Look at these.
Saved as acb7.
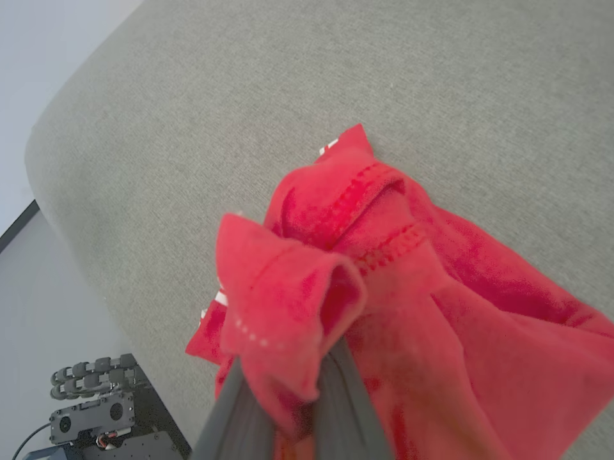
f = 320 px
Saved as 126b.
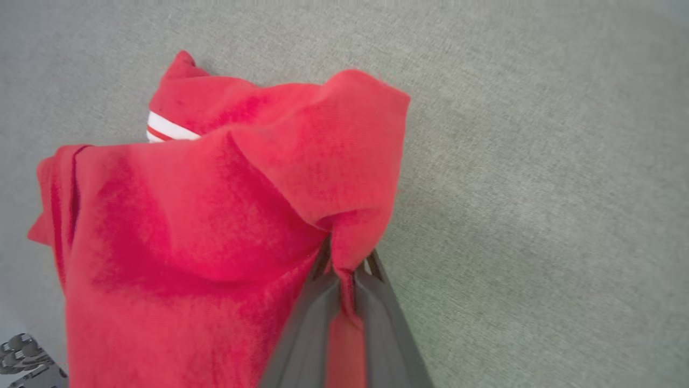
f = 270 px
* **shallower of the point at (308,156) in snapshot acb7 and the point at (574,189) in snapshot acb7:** the point at (574,189) in snapshot acb7
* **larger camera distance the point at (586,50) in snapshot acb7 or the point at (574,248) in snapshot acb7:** the point at (586,50) in snapshot acb7
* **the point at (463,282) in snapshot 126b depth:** 150 millimeters
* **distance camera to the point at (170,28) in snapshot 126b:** 203 millimeters
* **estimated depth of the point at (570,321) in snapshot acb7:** 162 millimeters
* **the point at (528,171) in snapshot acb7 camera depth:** 200 millimeters
